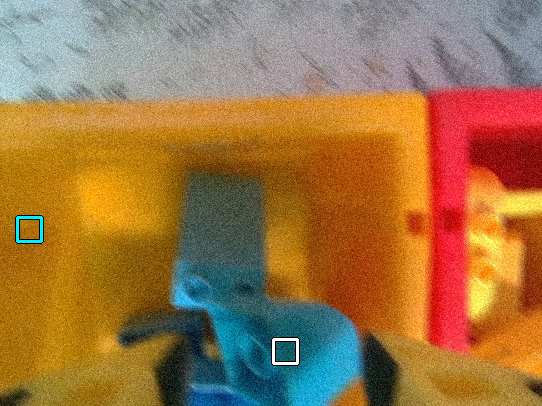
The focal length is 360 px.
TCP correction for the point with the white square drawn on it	Right 2 mm and down 3 mm.
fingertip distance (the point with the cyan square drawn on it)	76 mm.
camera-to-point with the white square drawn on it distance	97 mm.
